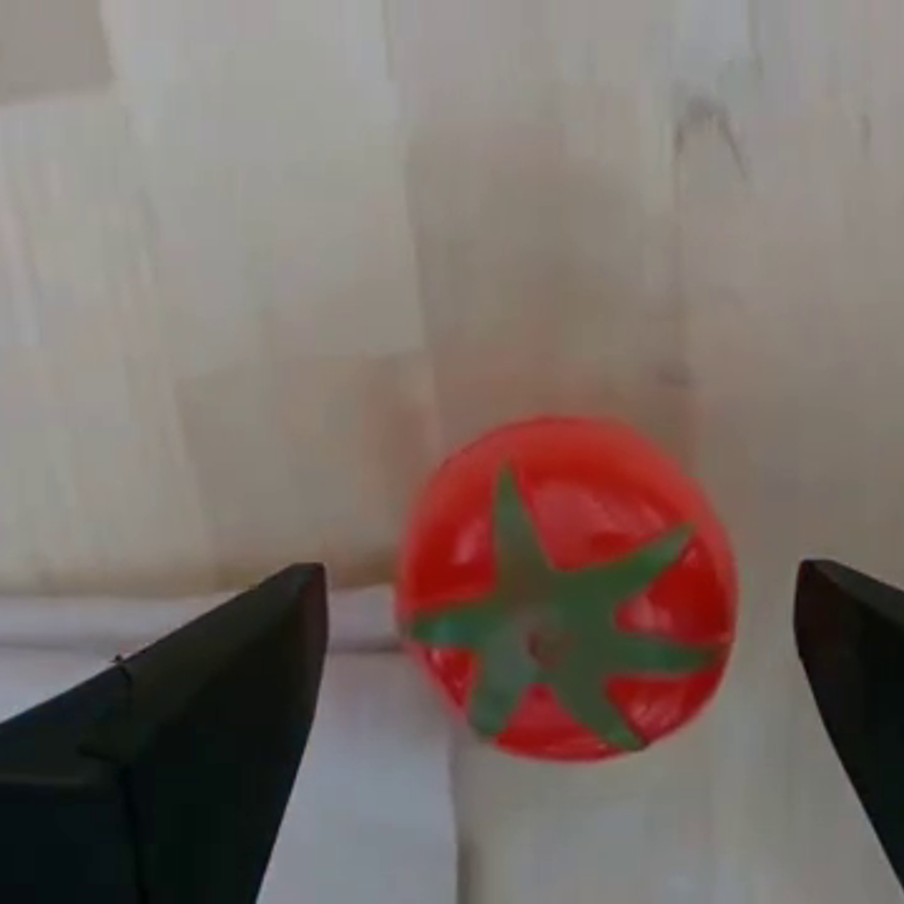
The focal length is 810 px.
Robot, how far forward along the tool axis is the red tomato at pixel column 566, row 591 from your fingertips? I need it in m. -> 0.005
